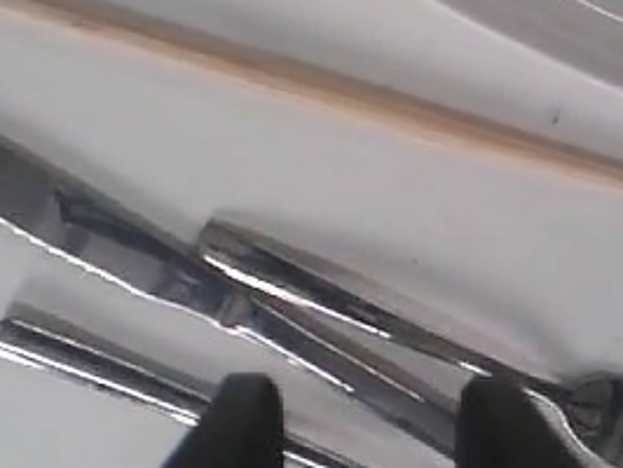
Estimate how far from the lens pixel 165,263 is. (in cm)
about 29.2cm

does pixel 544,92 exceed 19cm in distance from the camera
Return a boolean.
true

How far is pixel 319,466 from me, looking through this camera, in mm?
about 303mm

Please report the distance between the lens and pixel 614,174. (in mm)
about 299mm

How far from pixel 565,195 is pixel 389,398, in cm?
about 7.0cm

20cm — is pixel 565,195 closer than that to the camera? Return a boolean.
false

